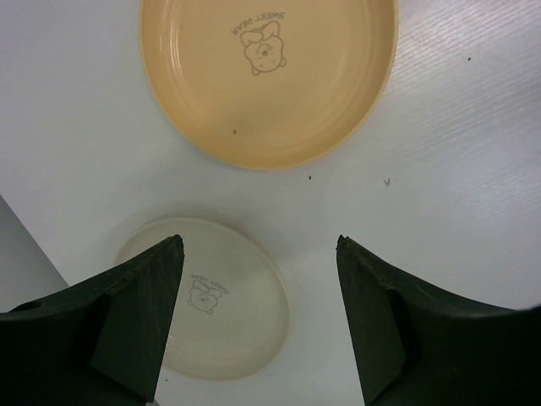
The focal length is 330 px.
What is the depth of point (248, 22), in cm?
26.9
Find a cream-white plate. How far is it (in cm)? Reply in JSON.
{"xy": [215, 305], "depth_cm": 36.4}
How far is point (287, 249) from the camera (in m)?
0.329
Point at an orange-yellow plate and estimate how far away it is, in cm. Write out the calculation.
Pixel: (266, 76)
Endpoints: (150, 84), (385, 84)
Size in the image = 385 - 150 = 235 px
True size ~ 19.1 cm
Depth = focal length * true size / size in the image = 330 * 19.1 / 235 = 26.8 cm
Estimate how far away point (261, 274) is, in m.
0.343
